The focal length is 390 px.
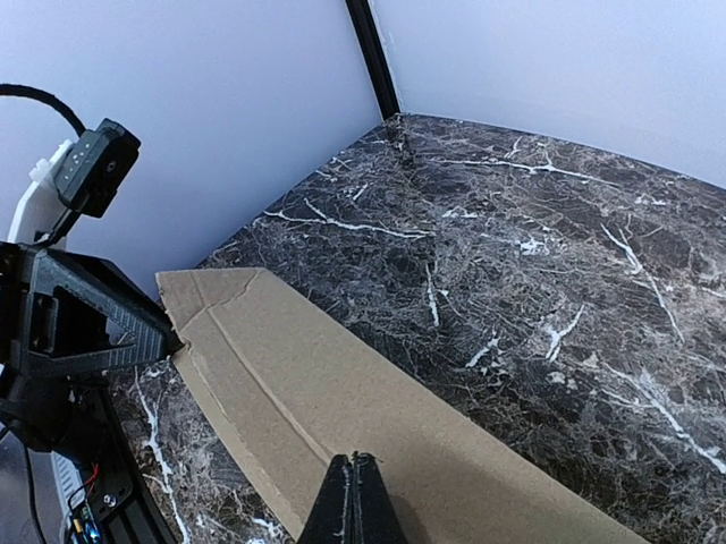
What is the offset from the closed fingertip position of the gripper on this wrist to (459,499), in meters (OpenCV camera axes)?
(0.031, 0.014, 0.003)

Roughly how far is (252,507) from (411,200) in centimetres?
41.0

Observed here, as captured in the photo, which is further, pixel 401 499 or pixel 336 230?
pixel 336 230

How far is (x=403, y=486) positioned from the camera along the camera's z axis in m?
0.103

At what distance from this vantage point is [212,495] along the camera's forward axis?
0.296 metres

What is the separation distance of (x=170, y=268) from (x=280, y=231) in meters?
0.198

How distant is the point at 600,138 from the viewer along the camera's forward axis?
1.588 ft

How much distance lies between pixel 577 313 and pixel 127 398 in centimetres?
51.1

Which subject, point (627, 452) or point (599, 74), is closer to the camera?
point (627, 452)

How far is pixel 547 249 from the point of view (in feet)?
1.255

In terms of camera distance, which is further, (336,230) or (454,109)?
(454,109)

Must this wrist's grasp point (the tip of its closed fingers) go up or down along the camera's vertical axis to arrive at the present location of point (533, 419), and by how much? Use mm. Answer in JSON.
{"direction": "down", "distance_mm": 63}

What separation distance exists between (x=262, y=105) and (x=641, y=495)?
2.285 feet

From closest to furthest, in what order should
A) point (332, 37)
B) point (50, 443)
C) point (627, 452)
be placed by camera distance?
point (627, 452) → point (50, 443) → point (332, 37)

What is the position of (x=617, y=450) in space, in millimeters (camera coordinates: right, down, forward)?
(200, 134, 225)

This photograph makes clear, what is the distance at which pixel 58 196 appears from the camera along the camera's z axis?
166 millimetres

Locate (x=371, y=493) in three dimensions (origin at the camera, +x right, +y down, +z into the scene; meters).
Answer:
(0.004, 0.046, 0.073)

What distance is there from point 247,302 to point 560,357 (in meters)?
0.263

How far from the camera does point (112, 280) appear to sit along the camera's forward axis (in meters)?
0.190

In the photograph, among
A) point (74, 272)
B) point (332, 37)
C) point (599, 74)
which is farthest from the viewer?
point (332, 37)

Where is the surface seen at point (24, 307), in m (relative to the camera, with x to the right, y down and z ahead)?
(-0.160, 0.017, 0.143)

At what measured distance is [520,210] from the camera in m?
0.436

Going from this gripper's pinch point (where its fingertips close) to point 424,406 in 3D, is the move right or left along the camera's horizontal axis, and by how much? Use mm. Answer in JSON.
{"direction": "right", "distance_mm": 25}

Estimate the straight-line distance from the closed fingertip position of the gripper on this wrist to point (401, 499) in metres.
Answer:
0.020

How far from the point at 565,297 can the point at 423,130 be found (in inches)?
16.64

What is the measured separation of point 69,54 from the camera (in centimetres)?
36.5

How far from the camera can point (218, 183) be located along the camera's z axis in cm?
59.3
